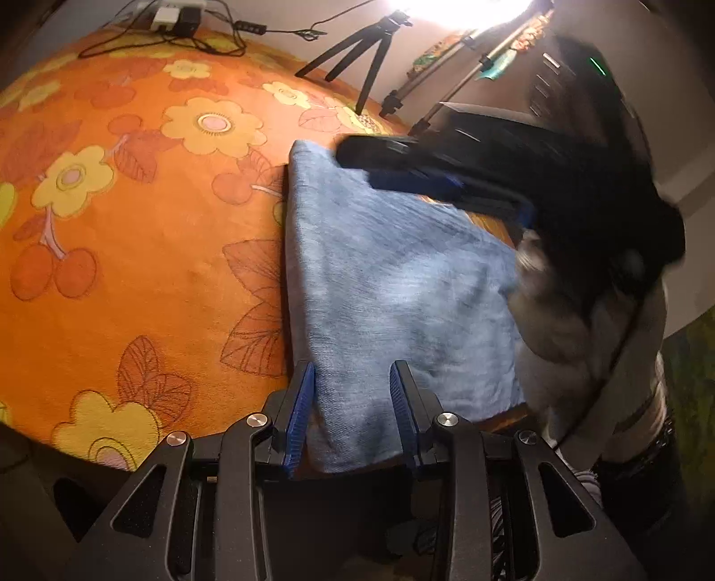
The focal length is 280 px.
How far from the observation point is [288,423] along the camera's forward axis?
0.08 m

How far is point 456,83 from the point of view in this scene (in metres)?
0.43

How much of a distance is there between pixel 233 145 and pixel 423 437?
0.27m

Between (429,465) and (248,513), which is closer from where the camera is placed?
(248,513)

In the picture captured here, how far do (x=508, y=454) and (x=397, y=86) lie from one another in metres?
0.60

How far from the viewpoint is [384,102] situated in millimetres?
459

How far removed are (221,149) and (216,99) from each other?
10.1cm

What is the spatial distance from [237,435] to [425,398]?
6.4 centimetres

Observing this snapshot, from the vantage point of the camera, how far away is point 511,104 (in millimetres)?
459

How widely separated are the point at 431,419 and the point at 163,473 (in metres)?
0.08

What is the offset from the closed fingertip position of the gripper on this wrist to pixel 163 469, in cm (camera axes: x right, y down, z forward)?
(-5.3, 1.4, -7.9)

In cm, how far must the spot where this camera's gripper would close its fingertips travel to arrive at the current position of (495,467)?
8.3

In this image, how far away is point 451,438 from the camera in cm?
6.8

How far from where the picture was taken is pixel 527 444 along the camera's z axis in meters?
0.06

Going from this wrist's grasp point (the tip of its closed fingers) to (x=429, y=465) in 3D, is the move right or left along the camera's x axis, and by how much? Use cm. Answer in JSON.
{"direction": "right", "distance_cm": 2.1}

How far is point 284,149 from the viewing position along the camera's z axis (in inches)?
9.78

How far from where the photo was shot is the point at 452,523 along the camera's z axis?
41mm

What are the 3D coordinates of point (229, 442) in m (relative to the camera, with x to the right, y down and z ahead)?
(-0.036, 0.042, 0.065)

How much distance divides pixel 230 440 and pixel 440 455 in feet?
0.20

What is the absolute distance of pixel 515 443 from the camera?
0.06 metres

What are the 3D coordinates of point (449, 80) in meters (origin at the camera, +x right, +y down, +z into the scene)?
(0.201, -0.448, 0.422)

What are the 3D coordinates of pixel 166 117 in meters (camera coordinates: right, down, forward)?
(-0.182, -0.172, 0.180)
